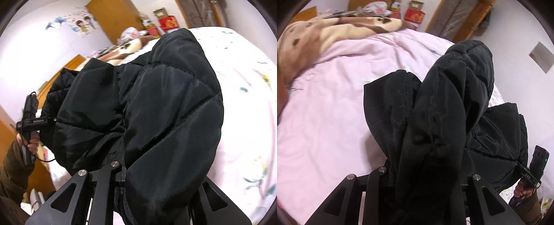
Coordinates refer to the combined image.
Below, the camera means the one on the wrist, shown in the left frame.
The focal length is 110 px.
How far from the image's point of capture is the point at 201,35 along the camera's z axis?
1.553 ft

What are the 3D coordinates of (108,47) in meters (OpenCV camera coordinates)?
(-0.529, -1.242, 1.590)

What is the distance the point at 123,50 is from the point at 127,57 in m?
0.205

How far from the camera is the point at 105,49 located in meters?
1.558

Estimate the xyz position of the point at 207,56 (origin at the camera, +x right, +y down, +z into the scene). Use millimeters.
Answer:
(276, -235, 305)

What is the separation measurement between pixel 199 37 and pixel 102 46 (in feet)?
7.031

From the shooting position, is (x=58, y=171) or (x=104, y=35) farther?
(x=104, y=35)

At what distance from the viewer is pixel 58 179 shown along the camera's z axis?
294mm

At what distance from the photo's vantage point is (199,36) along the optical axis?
46.9 cm

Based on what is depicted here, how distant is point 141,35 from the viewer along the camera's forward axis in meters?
1.607

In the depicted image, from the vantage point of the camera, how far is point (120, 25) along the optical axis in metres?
1.698

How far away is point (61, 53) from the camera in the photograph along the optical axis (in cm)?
125.8

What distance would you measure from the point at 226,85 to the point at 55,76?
1.877 metres

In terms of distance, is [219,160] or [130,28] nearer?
[219,160]

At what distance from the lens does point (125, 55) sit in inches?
32.97

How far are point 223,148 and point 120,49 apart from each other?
1144 mm

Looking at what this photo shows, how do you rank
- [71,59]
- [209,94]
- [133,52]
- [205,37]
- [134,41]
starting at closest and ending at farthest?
1. [209,94]
2. [205,37]
3. [133,52]
4. [134,41]
5. [71,59]

